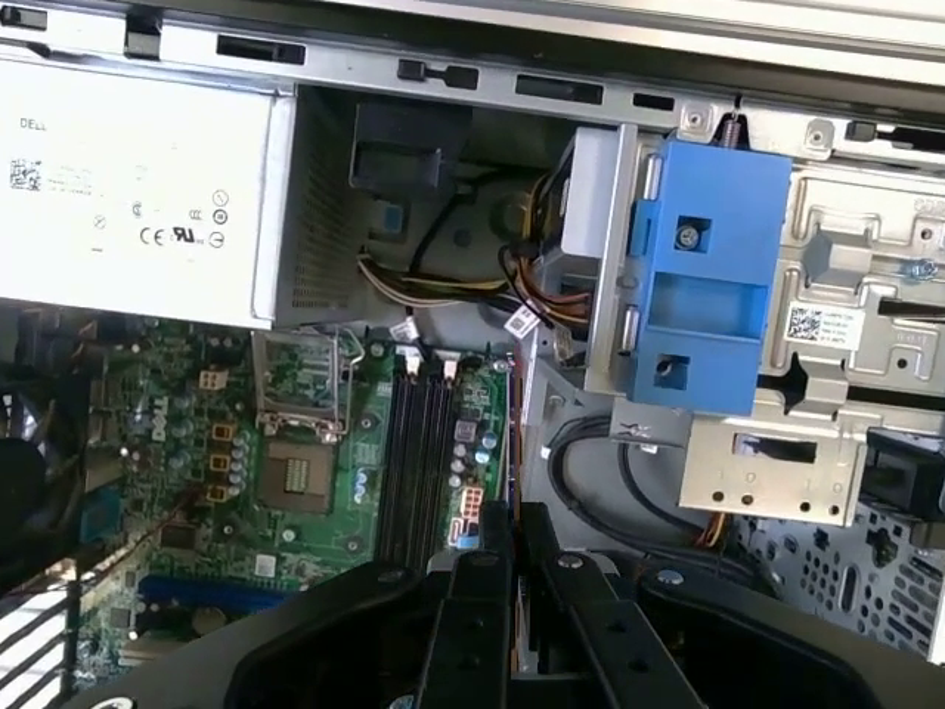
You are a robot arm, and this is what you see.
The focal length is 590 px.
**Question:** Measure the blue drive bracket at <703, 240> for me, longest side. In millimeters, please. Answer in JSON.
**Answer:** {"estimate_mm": 81}

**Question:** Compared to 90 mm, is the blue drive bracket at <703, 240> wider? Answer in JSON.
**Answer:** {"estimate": false}

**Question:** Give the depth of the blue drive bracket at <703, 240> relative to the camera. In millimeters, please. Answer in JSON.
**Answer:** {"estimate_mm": 183}

